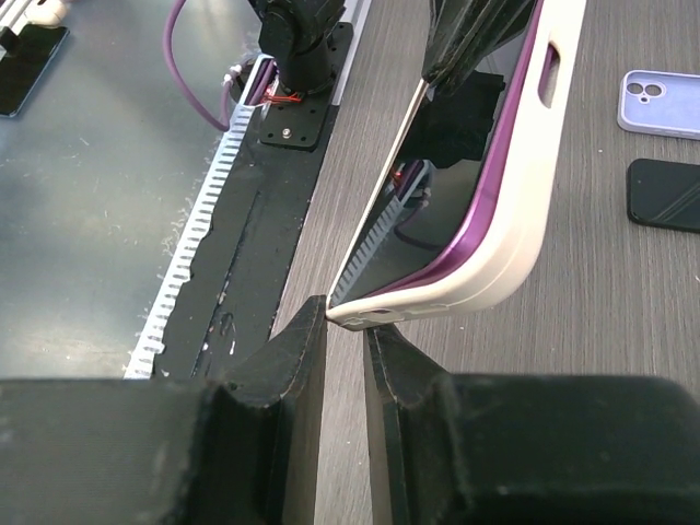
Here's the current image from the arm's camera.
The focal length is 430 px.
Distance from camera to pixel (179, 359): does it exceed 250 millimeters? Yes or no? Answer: yes
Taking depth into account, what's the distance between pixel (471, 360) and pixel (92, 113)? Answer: The distance is about 552 millimeters.
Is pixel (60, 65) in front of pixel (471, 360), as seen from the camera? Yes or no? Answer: no
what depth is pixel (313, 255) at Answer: 431 millimeters or so.
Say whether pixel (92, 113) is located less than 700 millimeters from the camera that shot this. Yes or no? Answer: yes
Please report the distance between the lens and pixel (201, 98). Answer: The camera is 537 millimeters from pixel (201, 98).
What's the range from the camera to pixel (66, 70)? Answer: Close to 590 millimeters.
